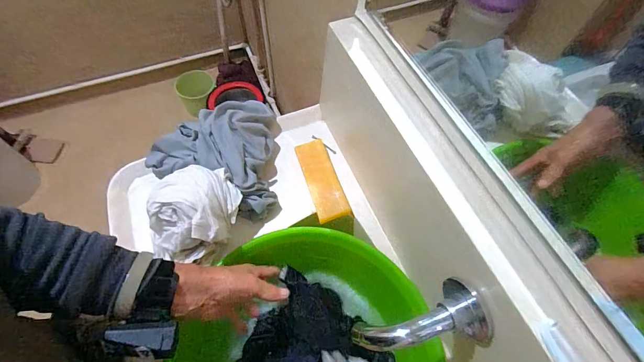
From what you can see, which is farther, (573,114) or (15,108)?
(15,108)

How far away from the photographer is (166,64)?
1685 mm

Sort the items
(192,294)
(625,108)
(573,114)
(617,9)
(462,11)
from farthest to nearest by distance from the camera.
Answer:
(462,11) → (617,9) → (573,114) → (625,108) → (192,294)

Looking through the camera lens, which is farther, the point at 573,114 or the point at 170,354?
the point at 573,114

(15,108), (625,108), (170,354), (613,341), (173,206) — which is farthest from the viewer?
(15,108)

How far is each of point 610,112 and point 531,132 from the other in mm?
120

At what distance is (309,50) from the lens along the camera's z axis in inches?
61.56

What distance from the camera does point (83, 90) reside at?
150.9 cm

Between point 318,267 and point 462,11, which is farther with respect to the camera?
point 462,11

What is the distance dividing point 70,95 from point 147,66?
1.203ft

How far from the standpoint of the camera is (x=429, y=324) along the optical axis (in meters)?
0.354

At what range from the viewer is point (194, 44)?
64.88 inches

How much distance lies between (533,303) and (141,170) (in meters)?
0.589

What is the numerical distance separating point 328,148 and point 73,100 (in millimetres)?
1514

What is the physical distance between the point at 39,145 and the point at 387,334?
1.760 metres

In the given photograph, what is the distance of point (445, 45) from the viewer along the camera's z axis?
651 millimetres

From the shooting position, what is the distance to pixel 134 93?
63.12 inches

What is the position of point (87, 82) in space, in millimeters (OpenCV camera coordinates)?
(-1084, -454, 1499)

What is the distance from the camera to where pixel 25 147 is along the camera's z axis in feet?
4.683

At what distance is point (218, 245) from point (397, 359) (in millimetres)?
344

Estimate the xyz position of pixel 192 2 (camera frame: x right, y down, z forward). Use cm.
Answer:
(-56.6, -77.9, 141.6)

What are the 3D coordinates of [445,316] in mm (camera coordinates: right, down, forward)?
(136, 149, 356)

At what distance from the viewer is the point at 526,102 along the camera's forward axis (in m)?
0.587
